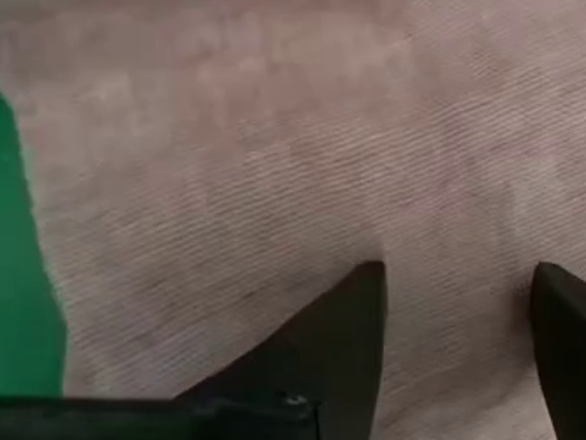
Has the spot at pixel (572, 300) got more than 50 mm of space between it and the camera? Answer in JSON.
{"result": true}

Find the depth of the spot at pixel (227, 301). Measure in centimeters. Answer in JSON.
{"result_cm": 10.7}

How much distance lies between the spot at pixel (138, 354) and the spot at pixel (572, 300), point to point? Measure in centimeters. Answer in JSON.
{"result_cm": 7.5}

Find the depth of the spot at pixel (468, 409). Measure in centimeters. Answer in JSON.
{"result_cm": 10.9}

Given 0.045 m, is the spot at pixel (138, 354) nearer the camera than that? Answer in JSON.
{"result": false}

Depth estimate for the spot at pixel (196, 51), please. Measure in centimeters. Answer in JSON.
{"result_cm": 10.8}

